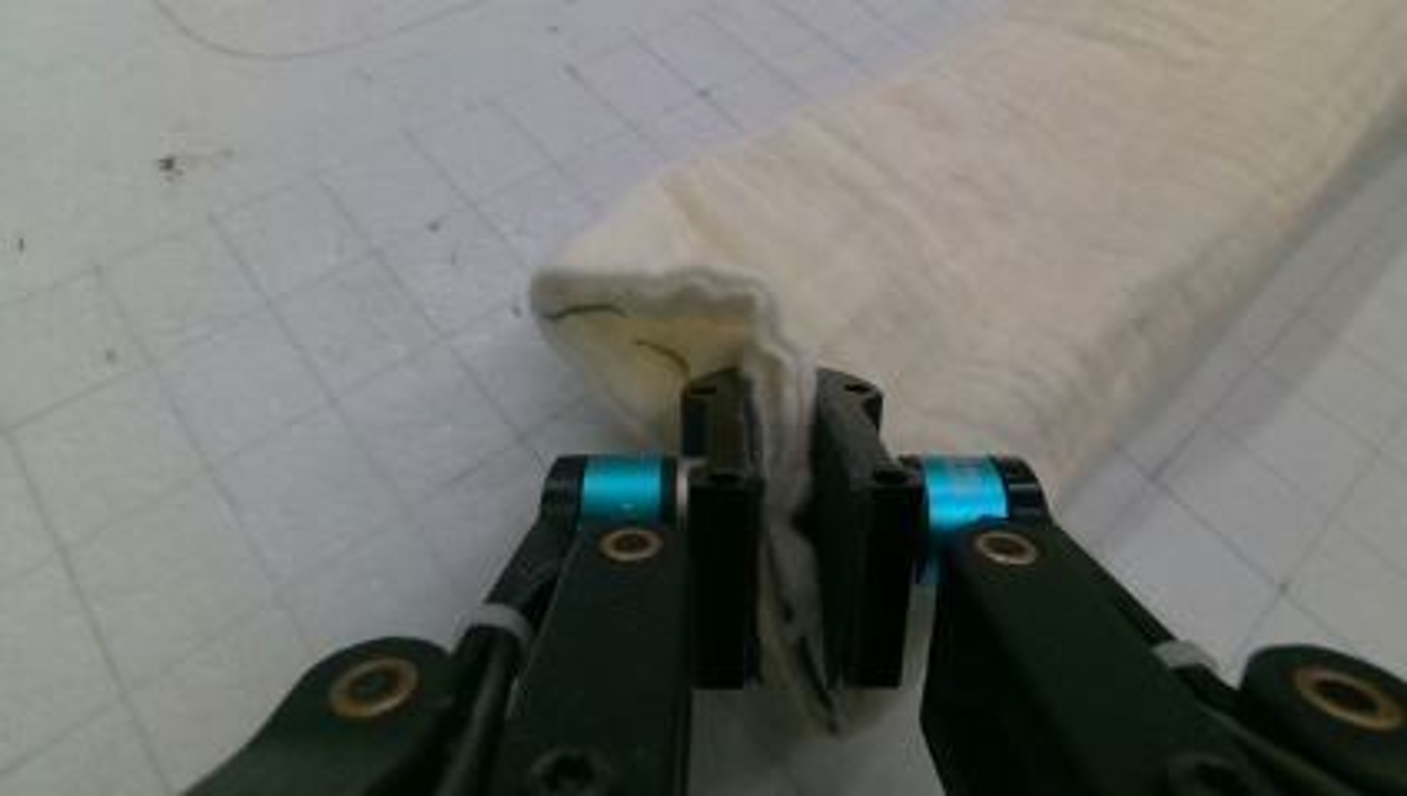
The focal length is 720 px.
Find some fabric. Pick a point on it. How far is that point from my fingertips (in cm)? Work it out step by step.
Where the fingertips would meet: pixel (765, 445), depth: about 11.4 cm
Fabric: pixel (983, 237), depth: about 14.8 cm
Forward = object depth - fingertip depth = 14.8 - 11.4 = 3.4 cm
Right of the fingertips: about 4.8 cm
Down from the fingertips: about -4.1 cm
Distance = sqrt(forward^2 + right^2 + down^2) = sqrt(3.4^2 + 4.8^2 + (-4.1)^2) = 7.2 cm
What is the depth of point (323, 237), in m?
0.13
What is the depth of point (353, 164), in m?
0.14
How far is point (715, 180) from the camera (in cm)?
13.6
